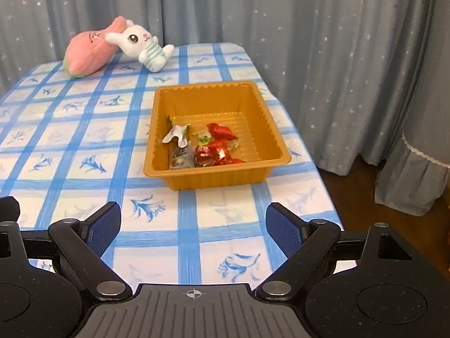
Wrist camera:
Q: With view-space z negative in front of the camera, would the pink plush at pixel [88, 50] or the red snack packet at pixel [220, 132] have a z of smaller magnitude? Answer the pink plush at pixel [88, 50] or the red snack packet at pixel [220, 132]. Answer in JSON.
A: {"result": "the red snack packet"}
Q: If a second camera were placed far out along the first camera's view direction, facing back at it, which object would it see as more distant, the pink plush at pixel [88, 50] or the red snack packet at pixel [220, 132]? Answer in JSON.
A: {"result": "the red snack packet"}
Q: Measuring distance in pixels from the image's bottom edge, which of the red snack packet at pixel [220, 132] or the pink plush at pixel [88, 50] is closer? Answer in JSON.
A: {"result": "the red snack packet"}
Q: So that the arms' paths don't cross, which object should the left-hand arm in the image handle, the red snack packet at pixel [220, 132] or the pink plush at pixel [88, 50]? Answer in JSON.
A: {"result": "the pink plush"}
